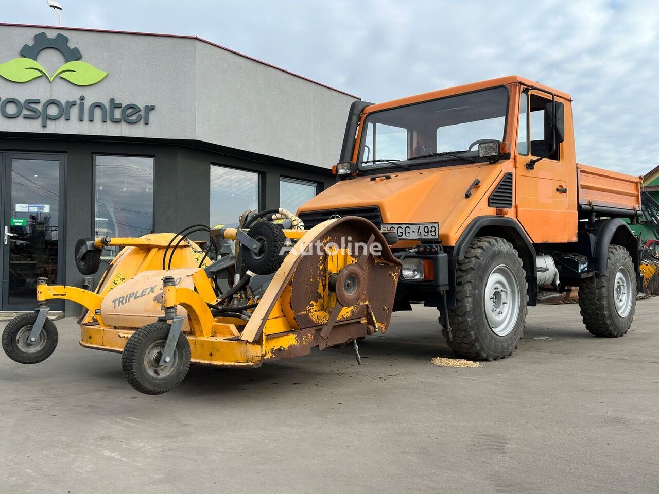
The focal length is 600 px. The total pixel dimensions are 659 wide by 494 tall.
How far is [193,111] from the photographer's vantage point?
11047mm

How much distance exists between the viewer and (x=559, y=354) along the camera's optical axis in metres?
6.51

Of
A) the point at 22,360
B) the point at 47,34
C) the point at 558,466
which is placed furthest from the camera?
the point at 47,34

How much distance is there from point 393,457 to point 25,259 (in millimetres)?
9602

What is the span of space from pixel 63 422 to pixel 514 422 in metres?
2.92

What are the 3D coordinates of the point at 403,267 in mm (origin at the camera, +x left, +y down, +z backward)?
(-693, 191, -5602)

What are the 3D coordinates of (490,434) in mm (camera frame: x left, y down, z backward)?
(-966, 1127, -3584)

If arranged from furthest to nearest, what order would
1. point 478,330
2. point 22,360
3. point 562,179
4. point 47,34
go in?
point 47,34, point 562,179, point 478,330, point 22,360

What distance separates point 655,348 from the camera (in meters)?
6.98

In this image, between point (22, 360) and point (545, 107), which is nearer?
point (22, 360)

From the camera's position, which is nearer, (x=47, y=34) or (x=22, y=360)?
(x=22, y=360)

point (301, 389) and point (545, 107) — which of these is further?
point (545, 107)

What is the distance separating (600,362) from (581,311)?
2.01 metres

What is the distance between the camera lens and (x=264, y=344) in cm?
410

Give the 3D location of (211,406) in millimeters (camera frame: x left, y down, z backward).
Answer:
(856, 1154, -4324)

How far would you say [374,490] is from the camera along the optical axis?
2762 mm

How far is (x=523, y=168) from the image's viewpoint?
629 cm

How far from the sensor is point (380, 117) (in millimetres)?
7172

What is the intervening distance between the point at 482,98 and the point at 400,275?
2.26 meters

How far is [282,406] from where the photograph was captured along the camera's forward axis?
4.30 meters

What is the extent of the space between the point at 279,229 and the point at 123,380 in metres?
2.15

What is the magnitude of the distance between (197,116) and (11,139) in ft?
10.9

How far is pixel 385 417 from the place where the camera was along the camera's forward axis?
3.97m
